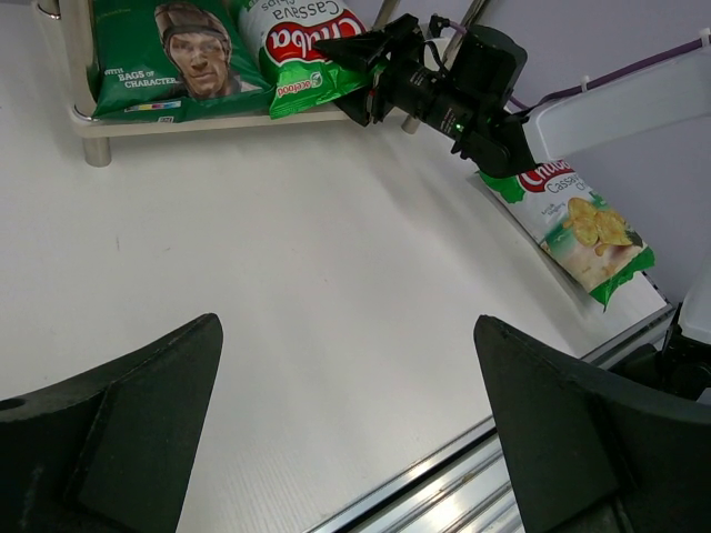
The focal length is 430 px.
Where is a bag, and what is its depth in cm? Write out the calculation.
Position in the image: (176, 63)
Edge pixels: (99, 61), (251, 61)
Span in pixels = 251 - 99 = 152 px
Real span ≈ 14.9 cm
Depth = focal length · real span / span in pixels = 430 · 14.9 / 152 = 42.2 cm
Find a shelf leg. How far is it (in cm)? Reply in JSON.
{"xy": [97, 149], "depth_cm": 44.8}
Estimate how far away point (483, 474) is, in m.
0.443
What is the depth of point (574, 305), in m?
0.638
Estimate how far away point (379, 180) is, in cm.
62.3
